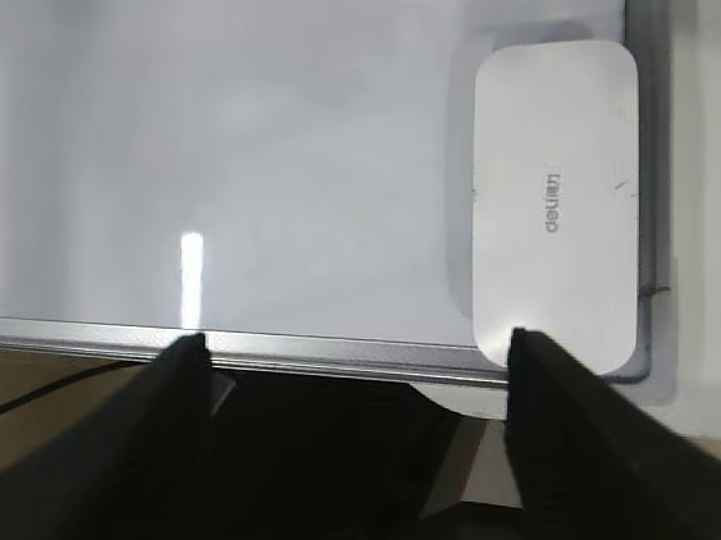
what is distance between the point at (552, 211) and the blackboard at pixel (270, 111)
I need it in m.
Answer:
Approximately 0.152 m.
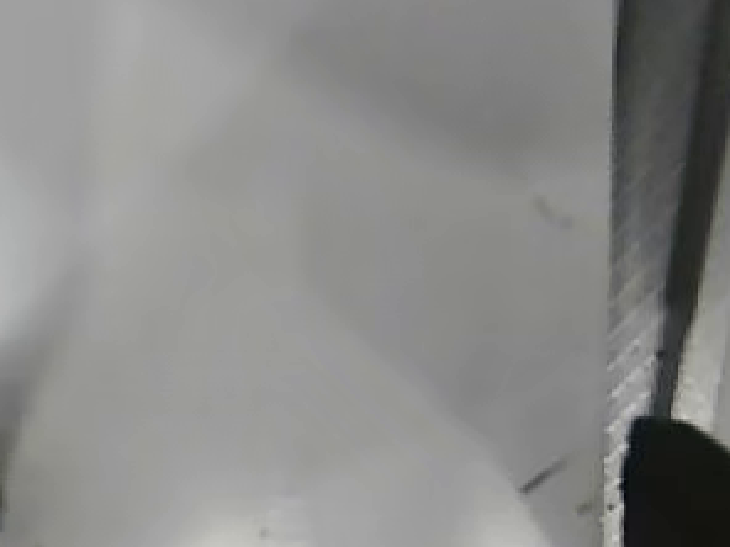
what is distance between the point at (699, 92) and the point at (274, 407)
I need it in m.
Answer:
Approximately 0.064 m.
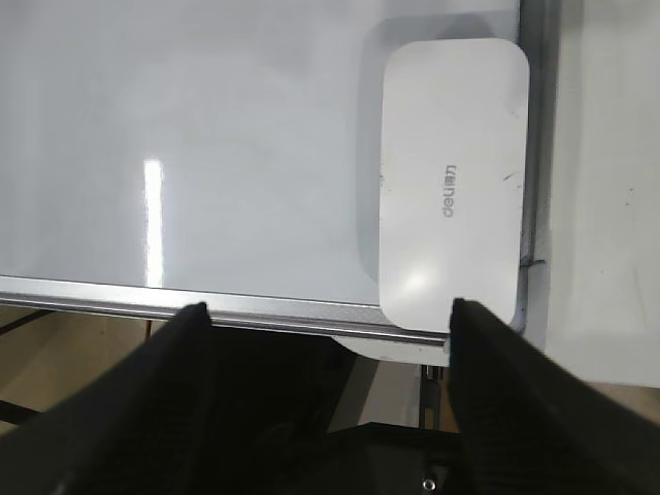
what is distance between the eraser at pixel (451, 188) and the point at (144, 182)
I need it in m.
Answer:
Approximately 0.178 m.
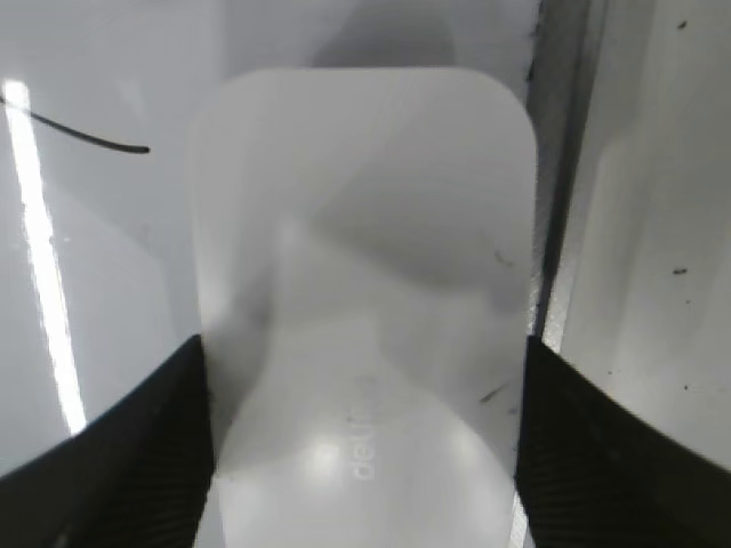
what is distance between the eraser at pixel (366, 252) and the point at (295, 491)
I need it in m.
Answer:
Approximately 0.050 m.
